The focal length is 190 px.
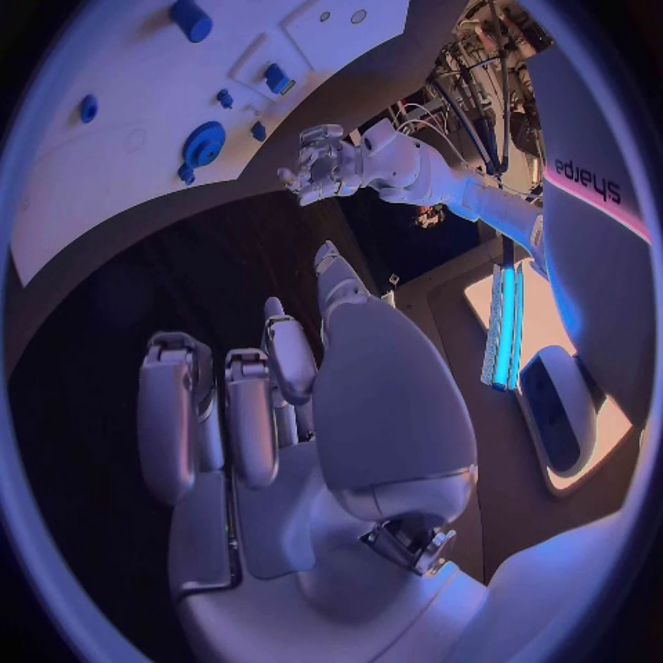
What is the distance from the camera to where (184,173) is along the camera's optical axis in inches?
6.72

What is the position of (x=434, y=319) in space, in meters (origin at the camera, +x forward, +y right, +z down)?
(2.152, 1.379, -0.124)

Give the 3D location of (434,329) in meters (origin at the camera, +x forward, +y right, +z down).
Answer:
(2.065, 1.322, -0.024)

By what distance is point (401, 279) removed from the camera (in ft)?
10.09

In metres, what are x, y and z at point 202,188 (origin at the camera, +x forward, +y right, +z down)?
(0.265, -0.232, -0.215)

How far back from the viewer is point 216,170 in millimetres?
243

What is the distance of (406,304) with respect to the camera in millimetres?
2712

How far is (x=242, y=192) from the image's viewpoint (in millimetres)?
419

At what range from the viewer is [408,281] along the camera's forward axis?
3.03 m

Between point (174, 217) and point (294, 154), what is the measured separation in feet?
1.17

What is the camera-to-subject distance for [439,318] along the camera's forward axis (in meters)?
2.10

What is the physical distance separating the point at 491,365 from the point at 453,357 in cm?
155.0

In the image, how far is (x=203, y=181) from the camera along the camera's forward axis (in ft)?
0.78

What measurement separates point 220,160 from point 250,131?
0.06 meters

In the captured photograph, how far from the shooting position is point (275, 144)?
0.32m
